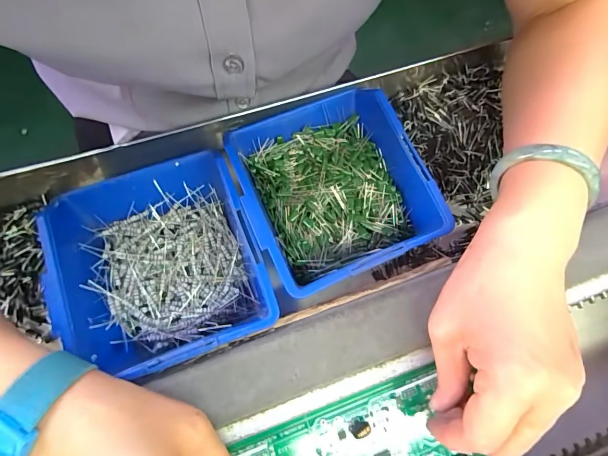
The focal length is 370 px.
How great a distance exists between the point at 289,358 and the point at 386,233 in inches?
4.40

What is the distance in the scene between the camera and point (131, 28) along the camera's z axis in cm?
19.2

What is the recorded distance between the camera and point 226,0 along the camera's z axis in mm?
196

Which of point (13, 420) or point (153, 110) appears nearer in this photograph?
point (13, 420)

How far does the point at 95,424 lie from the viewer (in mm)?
156

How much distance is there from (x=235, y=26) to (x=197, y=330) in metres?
0.188

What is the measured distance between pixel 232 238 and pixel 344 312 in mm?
103

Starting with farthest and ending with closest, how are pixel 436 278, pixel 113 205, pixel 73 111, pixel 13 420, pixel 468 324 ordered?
pixel 73 111 > pixel 113 205 > pixel 436 278 > pixel 468 324 > pixel 13 420

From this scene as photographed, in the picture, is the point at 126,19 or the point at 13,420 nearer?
the point at 13,420

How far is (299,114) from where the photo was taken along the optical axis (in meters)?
0.281

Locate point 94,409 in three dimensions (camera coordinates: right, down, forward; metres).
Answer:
(-0.090, 0.079, 0.159)

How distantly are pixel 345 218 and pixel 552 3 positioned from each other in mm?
203

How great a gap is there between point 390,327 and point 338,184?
0.113 m

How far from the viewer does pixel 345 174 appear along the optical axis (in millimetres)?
282

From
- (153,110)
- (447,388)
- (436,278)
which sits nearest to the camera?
(447,388)

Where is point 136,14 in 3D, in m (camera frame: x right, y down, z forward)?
(-0.086, -0.110, 0.189)

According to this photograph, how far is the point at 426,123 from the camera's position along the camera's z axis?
0.314 meters

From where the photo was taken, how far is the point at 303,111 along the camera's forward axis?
0.281m

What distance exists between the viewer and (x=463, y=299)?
19.2cm

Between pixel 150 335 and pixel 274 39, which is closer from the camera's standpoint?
pixel 274 39

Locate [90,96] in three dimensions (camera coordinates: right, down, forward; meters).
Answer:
(-0.180, -0.111, 0.311)

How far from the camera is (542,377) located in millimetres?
156

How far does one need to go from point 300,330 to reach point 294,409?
0.149 feet
